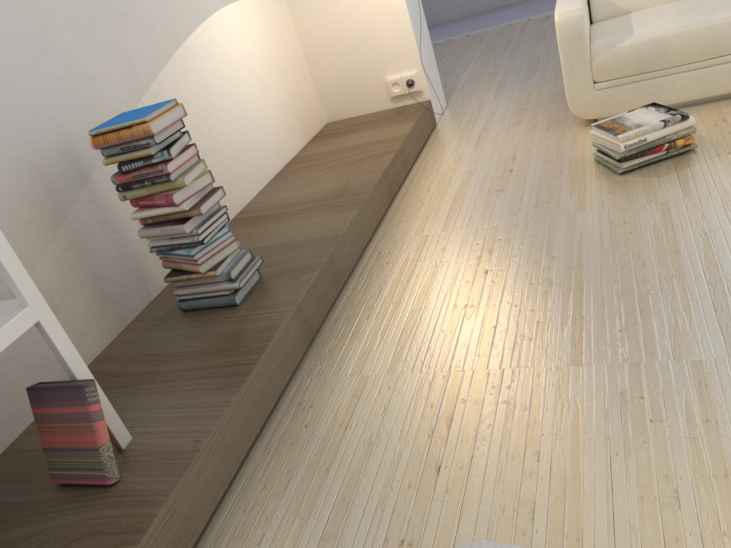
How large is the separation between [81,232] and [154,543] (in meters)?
1.21

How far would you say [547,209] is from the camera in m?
2.50

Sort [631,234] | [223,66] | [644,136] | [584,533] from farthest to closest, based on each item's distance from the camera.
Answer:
[223,66]
[644,136]
[631,234]
[584,533]

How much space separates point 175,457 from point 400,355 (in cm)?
72

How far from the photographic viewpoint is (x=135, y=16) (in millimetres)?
2570

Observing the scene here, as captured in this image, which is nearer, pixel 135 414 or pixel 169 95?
pixel 135 414

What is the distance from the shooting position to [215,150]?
2970 millimetres

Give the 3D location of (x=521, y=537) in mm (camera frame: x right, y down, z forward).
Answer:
(316, 534, 1283)

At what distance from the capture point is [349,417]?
177cm

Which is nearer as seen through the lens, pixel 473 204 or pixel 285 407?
pixel 285 407

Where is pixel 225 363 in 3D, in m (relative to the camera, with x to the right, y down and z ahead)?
(-0.42, 0.27, 1.90)

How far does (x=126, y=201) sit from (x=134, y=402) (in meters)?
0.88

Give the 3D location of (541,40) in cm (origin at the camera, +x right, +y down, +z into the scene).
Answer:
(141, -187, 507)

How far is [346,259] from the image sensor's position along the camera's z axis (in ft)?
8.15

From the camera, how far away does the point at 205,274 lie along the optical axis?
218 cm

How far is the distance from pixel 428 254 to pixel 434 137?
1.46 meters

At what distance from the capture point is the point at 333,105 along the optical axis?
4061 mm

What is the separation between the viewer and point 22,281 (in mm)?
1451

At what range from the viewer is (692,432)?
4.52ft

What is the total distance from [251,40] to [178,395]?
2233 mm

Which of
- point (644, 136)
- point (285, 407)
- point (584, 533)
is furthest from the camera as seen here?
point (644, 136)

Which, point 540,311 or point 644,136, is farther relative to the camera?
point 644,136

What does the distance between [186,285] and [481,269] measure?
106cm
